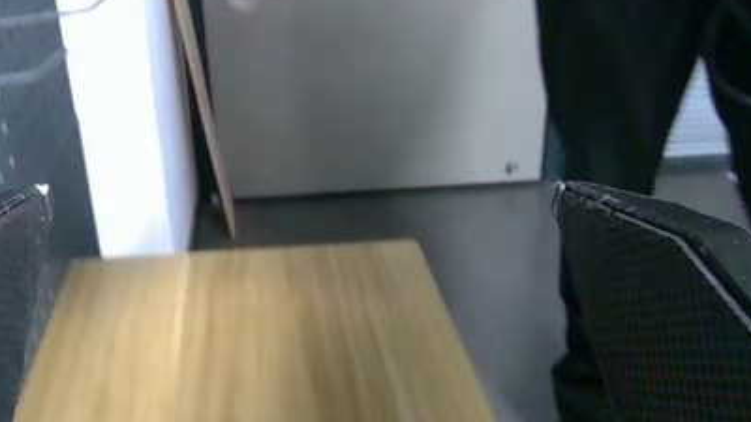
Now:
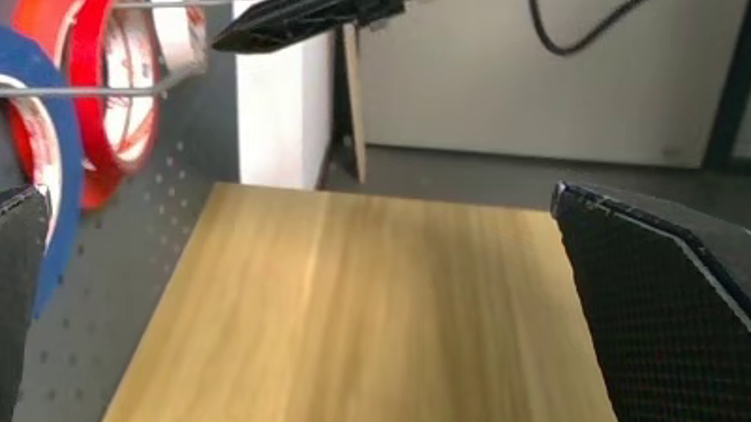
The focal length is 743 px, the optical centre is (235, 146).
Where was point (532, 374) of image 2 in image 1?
[403, 402]
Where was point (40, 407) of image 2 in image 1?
out of view
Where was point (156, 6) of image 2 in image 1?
out of view
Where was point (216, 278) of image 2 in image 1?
[81, 360]
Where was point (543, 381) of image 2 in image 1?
[415, 407]
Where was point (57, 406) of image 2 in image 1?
out of view
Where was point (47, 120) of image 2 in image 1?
out of view
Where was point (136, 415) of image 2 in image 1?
out of view
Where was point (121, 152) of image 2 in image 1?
out of view
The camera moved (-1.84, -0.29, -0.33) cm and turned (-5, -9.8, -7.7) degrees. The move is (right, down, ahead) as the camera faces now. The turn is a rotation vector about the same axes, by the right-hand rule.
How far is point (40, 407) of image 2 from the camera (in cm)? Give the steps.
In image 1: out of view, so can't triangulate
Estimated depth ≈ 33.2 cm
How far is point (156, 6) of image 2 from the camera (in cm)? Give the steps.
In image 1: out of view, so can't triangulate
Estimated depth ≈ 36.3 cm
